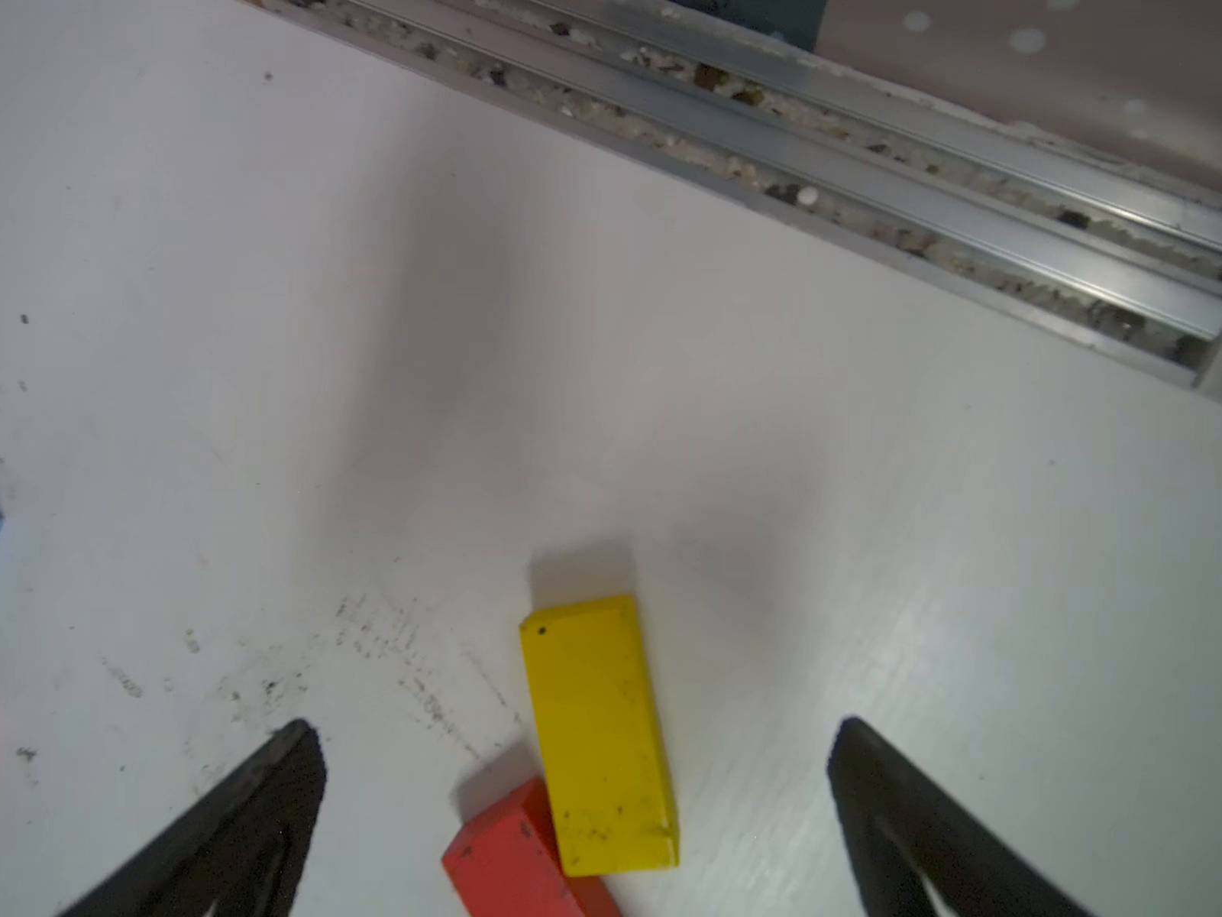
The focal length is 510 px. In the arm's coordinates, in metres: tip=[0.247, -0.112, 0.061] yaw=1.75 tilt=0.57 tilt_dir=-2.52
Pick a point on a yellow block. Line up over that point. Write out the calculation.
Yellow block: pixel (595, 730)
Going straight down, the gripper lands at: (615, 673)
Offset right in the picture ≈ -0.004 m
Offset up in the picture ≈ -0.013 m
Picture right, in the arm's axes = (cos(yaw), sin(yaw)) = (cos(1.75), sin(1.75)) = (-0.178, 0.984)
Picture up, in the arm's axes = (-sin(yaw), cos(yaw)) = (-0.984, -0.178)
Move = offset right × picture right + offset up × picture up = -0.004 × (-0.178, 0.984) + (-0.013) × (-0.984, -0.178) = (0.014, -0.002) m
Target = tip + move = (0.247, -0.112) + (0.014, -0.002) = (0.261, -0.114) m
Distance to move = √(0.014² + (-0.002)²) = 0.014 m
Lined up to begin with (within 0.02 m)? 0.014 < 0.02, so yes
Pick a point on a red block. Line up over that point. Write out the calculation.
Red block: pixel (512, 861)
Going straight down, the gripper lands at: (615, 673)
Offset right in the picture ≈ -0.027 m
Offset up in the picture ≈ -0.048 m
Picture right, in the arm's axes = (cos(yaw), sin(yaw)) = (cos(1.75), sin(1.75)) = (-0.178, 0.984)
Picture up, in the arm's axes = (-sin(yaw), cos(yaw)) = (-0.984, -0.178)
Move = offset right × picture right + offset up × picture up = -0.027 × (-0.178, 0.984) + (-0.048) × (-0.984, -0.178) = (0.052, -0.018) m
Target = tip + move = (0.247, -0.112) + (0.052, -0.018) = (0.299, -0.130) m
Distance to move = √(0.052² + (-0.018)²) = 0.055 m
Lined up to begin with (within 0.02 m)? 0.055 ≥ 0.02, so no
